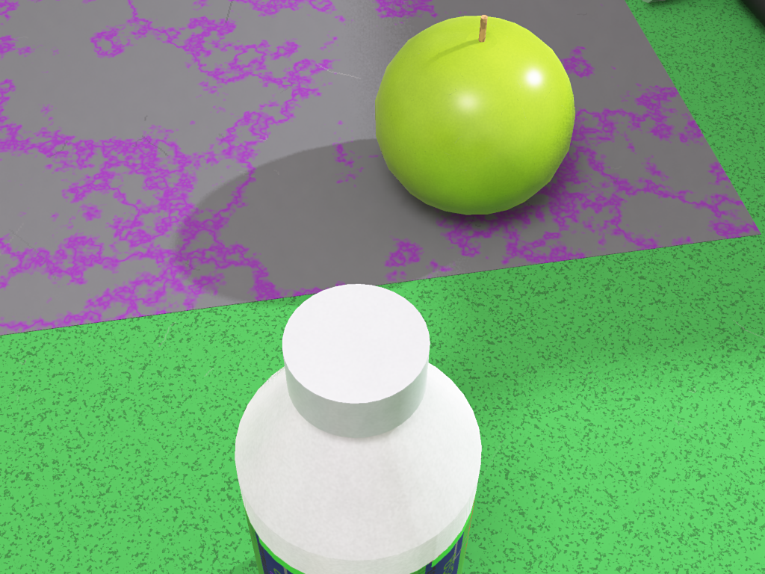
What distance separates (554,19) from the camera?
0.491 metres

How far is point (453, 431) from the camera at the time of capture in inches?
8.47

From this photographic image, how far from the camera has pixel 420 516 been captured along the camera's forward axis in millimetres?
208

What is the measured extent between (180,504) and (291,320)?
5.67 inches

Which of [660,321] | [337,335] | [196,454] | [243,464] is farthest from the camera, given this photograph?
[660,321]

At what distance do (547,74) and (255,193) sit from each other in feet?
0.436

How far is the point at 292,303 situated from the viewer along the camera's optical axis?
37.2cm

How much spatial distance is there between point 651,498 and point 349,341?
16.9 cm

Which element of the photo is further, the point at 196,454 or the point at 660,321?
the point at 660,321

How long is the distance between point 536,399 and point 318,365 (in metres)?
0.170

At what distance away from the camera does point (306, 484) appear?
8.05 inches

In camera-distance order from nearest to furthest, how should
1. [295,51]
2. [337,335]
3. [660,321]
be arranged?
[337,335], [660,321], [295,51]

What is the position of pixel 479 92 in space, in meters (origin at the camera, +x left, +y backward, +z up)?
(-0.035, -0.347, 0.071)

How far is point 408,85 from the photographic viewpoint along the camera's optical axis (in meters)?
0.358

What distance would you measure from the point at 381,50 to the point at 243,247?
0.143 m

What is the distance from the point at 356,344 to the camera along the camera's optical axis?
194 mm

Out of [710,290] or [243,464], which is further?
[710,290]

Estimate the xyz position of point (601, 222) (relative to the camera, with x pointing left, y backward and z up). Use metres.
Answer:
(-0.092, -0.400, 0.027)

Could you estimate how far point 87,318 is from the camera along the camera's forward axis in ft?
1.200

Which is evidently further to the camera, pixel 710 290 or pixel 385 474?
pixel 710 290

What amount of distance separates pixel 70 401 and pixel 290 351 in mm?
178

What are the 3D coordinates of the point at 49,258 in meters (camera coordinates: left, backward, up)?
(0.134, -0.385, 0.012)

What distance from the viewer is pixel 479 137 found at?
1.146 ft
